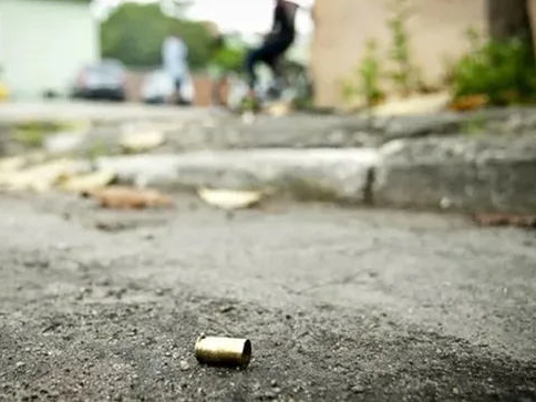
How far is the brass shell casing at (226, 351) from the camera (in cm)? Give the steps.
Endpoints: (193, 348), (252, 353)
True span: about 9.4 cm
Span in pixels = sqrt((252 - 193)^2 + (353 - 348)^2) = 59 px
Focal length: about 590 px
Distance = focal length * true span / span in pixels = 590 * 9.4 / 59 = 94.0 cm
